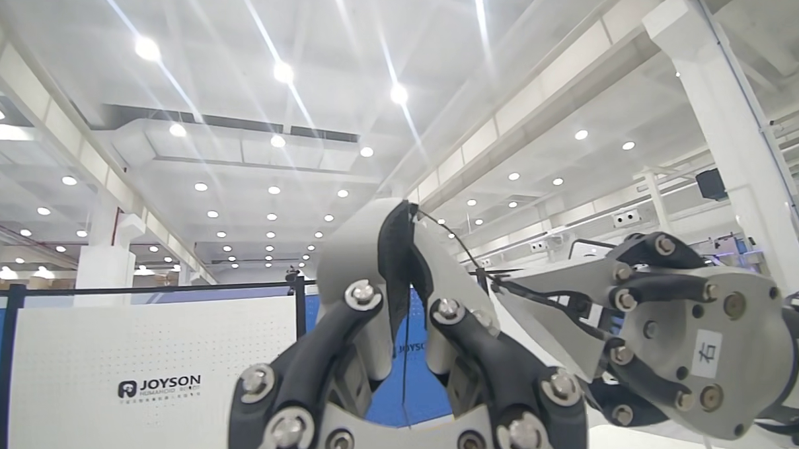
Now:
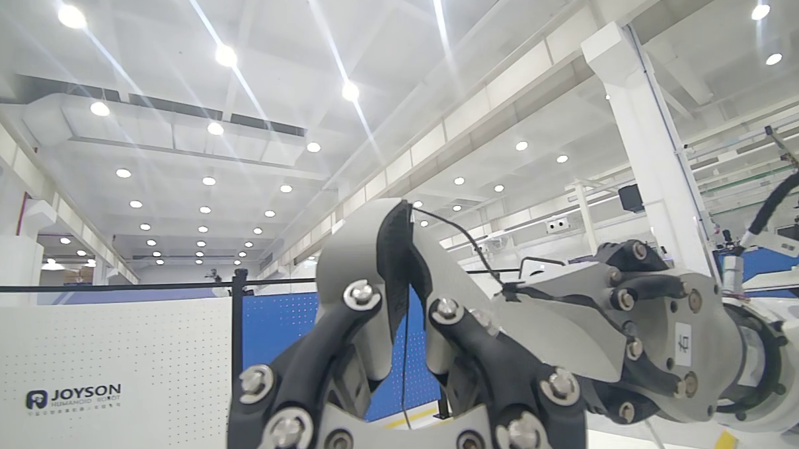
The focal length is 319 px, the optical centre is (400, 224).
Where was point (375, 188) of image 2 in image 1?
[428, 188]
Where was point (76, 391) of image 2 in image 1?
[162, 382]
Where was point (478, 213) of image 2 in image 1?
[535, 209]
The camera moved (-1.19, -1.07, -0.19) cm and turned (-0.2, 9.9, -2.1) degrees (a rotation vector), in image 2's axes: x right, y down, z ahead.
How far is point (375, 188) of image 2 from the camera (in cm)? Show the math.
Match in image 1: (428, 188)
Lens distortion: small
Corrected for the turn = (428, 188) rotated by (0.2, -9.9, 2.1) degrees = (374, 187)
Shift in x = 374 - 375 = -1 px, too small to triangulate
Depth ≈ 570.8 cm
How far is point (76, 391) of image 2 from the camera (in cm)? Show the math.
Match in image 1: (162, 382)
Lens distortion: too large to triangulate
Depth ≈ 115.3 cm
